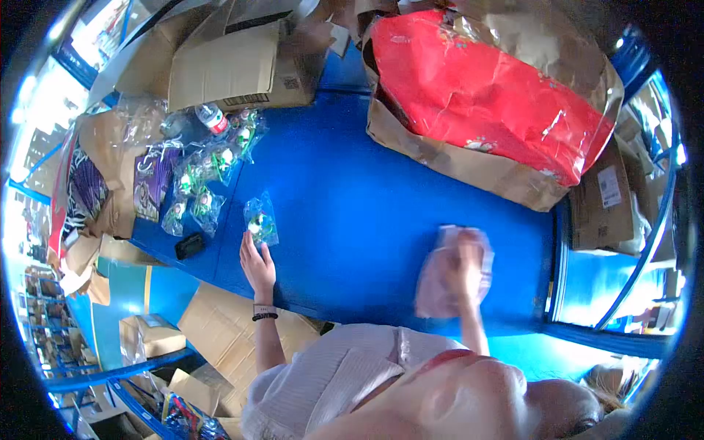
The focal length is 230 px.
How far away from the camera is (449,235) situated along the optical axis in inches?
19.35

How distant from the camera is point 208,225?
0.519m

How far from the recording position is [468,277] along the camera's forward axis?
17.01 inches

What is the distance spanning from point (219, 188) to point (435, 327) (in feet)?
2.139

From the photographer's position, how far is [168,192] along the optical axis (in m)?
0.549

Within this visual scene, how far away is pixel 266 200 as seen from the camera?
0.506 meters

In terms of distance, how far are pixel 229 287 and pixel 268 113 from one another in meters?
0.534

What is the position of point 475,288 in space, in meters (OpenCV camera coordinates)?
(0.287, 0.157, 0.427)

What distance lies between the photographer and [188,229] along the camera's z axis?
534 mm

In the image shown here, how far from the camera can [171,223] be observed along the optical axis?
1.769 feet

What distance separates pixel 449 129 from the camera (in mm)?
346

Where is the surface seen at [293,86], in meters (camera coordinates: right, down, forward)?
(-0.158, -0.388, 0.567)

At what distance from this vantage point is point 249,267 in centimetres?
47.0

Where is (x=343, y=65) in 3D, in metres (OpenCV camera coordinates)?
(-0.012, -0.449, 0.549)
